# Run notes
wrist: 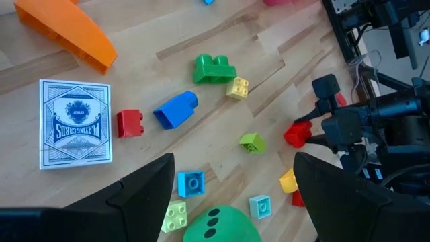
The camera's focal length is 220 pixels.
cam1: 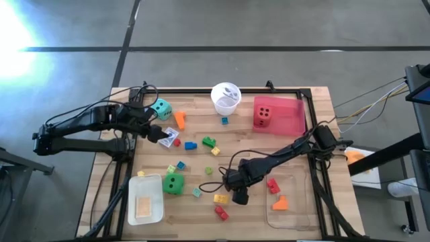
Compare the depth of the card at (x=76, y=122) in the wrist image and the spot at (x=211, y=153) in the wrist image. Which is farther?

The spot at (x=211, y=153) in the wrist image.

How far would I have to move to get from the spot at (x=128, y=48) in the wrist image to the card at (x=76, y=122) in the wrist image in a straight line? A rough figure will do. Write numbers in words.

Twelve centimetres.

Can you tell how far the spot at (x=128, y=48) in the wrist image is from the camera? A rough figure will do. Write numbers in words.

Twenty-nine centimetres.

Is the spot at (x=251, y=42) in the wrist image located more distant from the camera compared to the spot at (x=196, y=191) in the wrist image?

Yes.

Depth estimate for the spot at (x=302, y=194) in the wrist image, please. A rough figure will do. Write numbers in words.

Ten centimetres.

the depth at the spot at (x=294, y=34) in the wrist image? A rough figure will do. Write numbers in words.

Fifty-one centimetres.

